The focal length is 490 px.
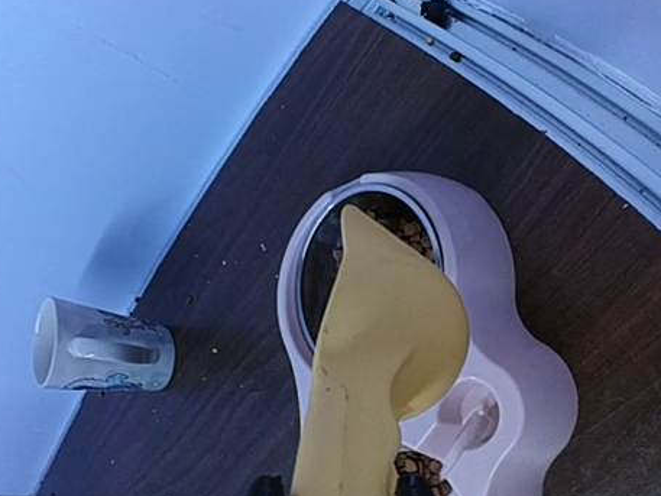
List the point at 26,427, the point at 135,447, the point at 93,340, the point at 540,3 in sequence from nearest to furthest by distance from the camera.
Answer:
the point at 540,3
the point at 93,340
the point at 135,447
the point at 26,427

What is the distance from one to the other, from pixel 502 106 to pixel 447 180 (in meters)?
0.06

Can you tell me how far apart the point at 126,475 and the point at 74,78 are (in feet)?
1.52

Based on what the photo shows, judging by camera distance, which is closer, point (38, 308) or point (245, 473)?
point (245, 473)

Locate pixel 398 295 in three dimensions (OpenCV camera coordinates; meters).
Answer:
(0.019, 0.013, 0.138)

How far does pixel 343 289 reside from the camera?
5.45 inches

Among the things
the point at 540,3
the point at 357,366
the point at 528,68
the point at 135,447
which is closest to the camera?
the point at 357,366

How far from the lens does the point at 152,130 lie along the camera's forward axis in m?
0.48

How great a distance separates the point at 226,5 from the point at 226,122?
5.24 inches

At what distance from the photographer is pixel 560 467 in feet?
0.75

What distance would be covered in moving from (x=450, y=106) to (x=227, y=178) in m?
0.26

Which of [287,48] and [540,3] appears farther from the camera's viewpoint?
[287,48]

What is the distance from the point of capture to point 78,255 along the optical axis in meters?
0.54

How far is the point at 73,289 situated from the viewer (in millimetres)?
569

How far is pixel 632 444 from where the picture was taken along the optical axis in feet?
0.68

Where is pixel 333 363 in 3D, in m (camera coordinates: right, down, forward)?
(0.001, 0.029, 0.120)

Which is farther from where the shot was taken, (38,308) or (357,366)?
(38,308)

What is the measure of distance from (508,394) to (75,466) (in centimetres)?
71.7

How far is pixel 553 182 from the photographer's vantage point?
26.8 centimetres

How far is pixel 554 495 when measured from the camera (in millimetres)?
226

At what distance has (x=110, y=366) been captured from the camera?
43.9 cm

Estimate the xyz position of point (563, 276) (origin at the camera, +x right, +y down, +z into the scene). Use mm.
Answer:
(130, 17, 253)

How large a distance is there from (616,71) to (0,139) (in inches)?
20.94
